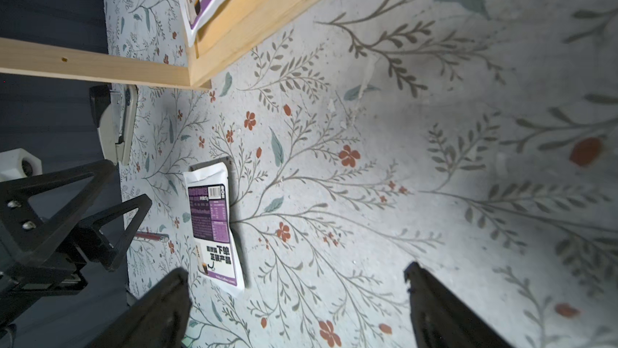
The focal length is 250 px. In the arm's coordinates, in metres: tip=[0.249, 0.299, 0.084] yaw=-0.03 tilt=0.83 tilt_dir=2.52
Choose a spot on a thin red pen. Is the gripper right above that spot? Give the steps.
Thin red pen: at (149, 237)
Where the gripper would land: (383, 228)
Gap right in the picture ≈ -0.394 m
Gap up in the picture ≈ -0.113 m
Picture right, in the arm's axes = (cos(yaw), sin(yaw)) = (cos(-0.03), sin(-0.03)) = (1.000, -0.030)
Picture up, in the arm's axes = (-sin(yaw), cos(yaw)) = (0.030, 1.000)
Move = gap right × picture right + gap up × picture up = -0.394 × (1.000, -0.030) + (-0.113) × (0.030, 1.000) = (-0.397, -0.101) m
Target = tip + move = (0.249, 0.299) + (-0.397, -0.101) = (-0.148, 0.198) m
Distance to move = √((-0.397)² + (-0.101)²) = 0.410 m
Lined up (within 0.02 m)? 0.410 ≥ 0.02, so no
